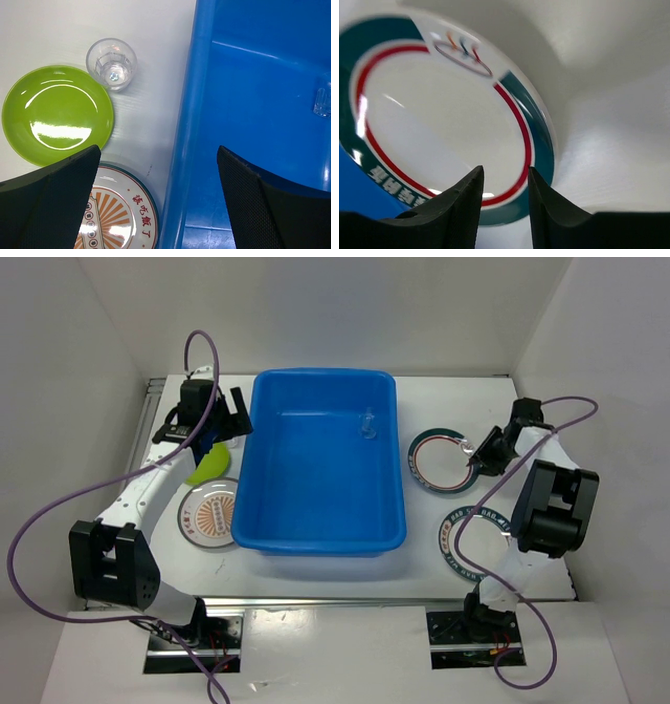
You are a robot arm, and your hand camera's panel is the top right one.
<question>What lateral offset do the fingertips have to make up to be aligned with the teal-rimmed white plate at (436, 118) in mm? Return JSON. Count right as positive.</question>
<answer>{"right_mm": -60}</answer>
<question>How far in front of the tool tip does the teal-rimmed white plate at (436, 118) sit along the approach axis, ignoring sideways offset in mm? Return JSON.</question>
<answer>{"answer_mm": 60}</answer>
